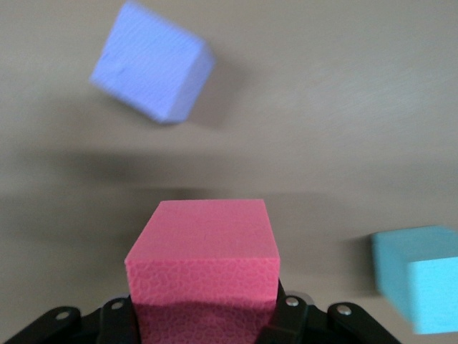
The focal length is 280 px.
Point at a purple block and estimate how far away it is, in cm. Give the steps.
Pixel: (152, 60)
Edge pixels: (131, 105), (174, 25)
Apparent span = √((174 − 131)² + (105 − 25)²) = 91 px
Physical span ≈ 5.9 cm
Depth = focal length × physical span ÷ apparent span = 280 × 5.9 ÷ 91 = 18.2 cm
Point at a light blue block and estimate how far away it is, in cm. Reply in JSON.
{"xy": [422, 275], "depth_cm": 21.1}
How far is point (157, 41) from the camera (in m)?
0.18
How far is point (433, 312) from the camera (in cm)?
21.3
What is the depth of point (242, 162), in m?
0.26
